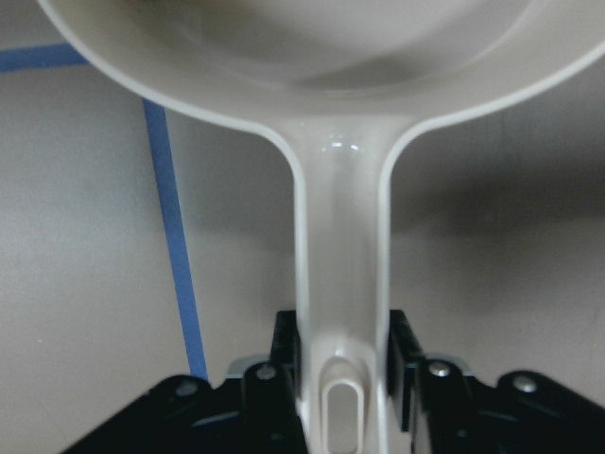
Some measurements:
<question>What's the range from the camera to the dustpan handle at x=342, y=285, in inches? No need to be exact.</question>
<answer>6 inches</answer>
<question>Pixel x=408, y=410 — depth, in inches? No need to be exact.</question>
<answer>5 inches</answer>
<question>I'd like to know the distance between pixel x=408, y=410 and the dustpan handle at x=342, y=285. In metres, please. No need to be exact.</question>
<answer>0.05 metres</answer>
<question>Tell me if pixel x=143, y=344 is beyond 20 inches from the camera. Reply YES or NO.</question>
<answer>NO</answer>
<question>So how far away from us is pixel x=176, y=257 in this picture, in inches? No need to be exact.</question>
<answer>9 inches</answer>
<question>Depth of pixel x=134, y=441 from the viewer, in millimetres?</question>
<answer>85 millimetres</answer>
